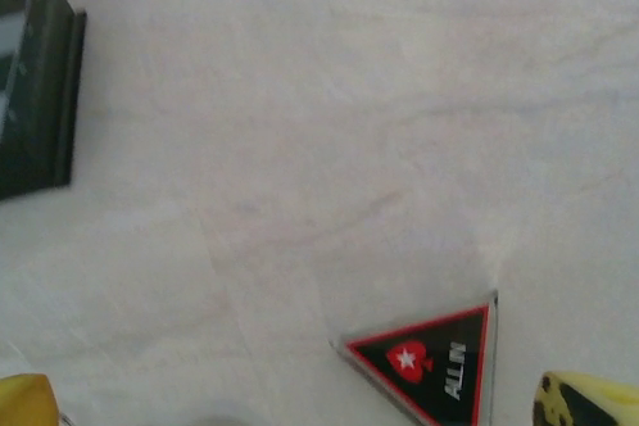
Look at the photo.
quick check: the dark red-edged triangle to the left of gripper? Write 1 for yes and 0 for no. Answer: 0
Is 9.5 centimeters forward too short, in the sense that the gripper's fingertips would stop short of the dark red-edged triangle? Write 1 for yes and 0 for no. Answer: 0
